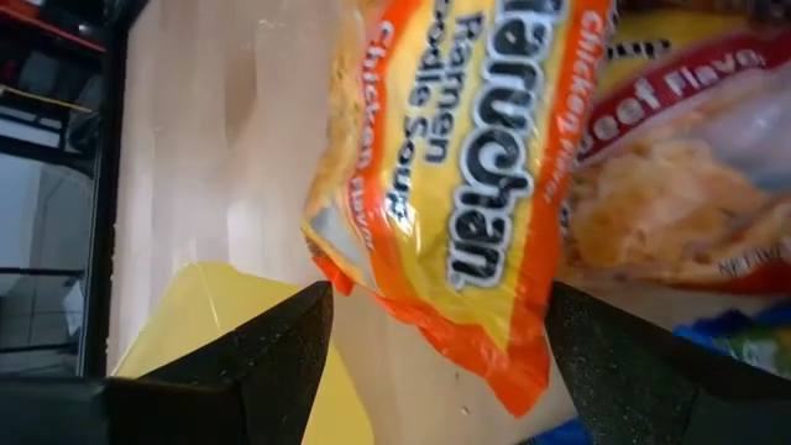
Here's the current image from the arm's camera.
Operator: What left-right shift would put the TCP in line with the orange Maruchan packet at (462,84)?
Robot: 0.2 inches right.
Operator: In the wrist camera's image, what's the vertical gap between the orange Maruchan packet at (462,84) and the gripper's pointing direction?
Robot: 2.2 inches up.
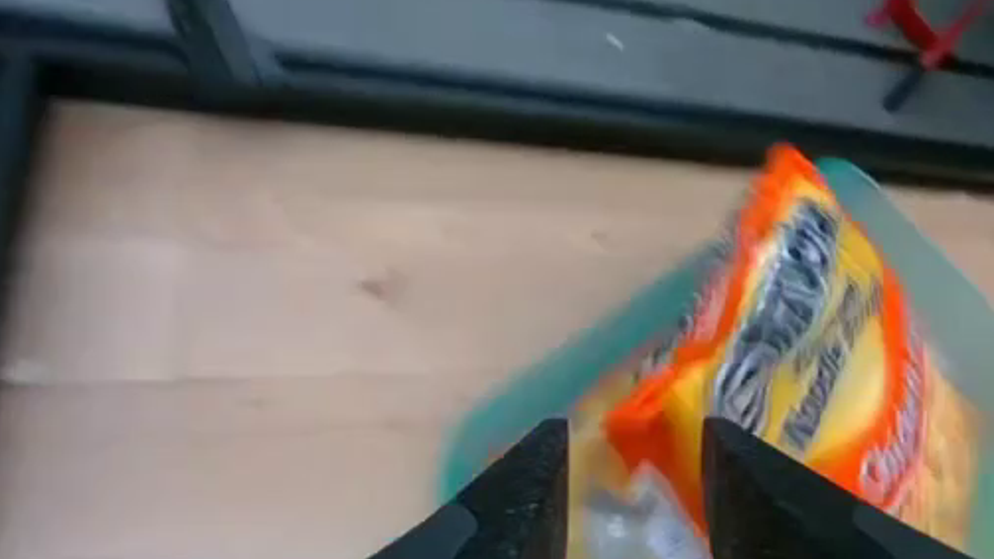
Operator: What left-right shift would put the TCP in line with the orange Maruchan packet?
Robot: 1.7 inches right.
